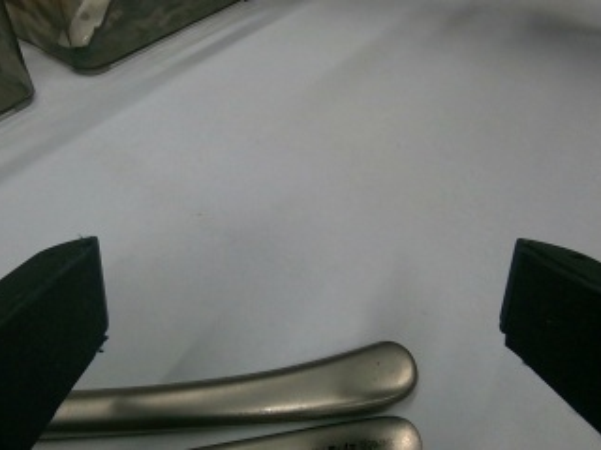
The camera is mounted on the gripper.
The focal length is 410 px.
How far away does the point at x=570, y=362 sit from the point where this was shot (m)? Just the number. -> 0.073
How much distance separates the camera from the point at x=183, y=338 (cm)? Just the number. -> 12.4
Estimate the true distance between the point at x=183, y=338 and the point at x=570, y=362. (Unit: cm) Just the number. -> 9.8
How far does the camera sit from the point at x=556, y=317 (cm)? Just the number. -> 7.4
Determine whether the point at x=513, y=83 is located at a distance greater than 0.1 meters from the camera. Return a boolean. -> true
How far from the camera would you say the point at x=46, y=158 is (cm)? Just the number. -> 15.9
